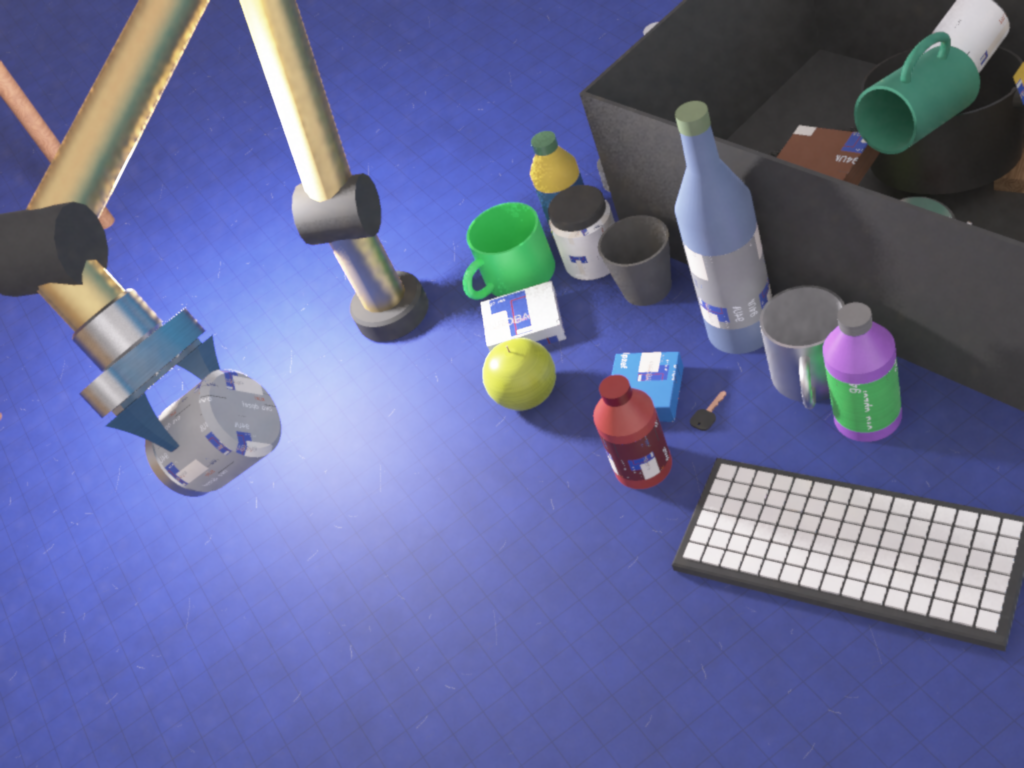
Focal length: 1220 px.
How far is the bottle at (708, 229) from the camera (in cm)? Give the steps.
True size ≈ 7.3 cm
Edge pixels: (682, 236), (755, 218)
Size in pixels = √((755 - 682)² + (236 - 218)²) = 75 px
Distance = focal length × true size / size in pixels = 1220 × 7.3 / 75 = 118.7 cm
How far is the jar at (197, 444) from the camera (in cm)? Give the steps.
True size ≈ 12.1 cm
Edge pixels: (156, 476), (267, 392)
Size in pixels = √((267 - 156)² + (476 - 392)²) = 139 px
Distance = focal length × true size / size in pixels = 1220 × 12.1 / 139 = 106.2 cm
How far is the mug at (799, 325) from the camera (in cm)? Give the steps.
True size ≈ 11.6 cm
Edge pixels: (788, 397), (806, 285)
Size in pixels = √((806 - 788)² + (397 - 285)²) = 113 px
Distance = focal length × true size / size in pixels = 1220 × 11.6 / 113 = 125.2 cm
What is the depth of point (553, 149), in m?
1.426
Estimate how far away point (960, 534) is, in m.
1.087
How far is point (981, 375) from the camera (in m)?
1.176
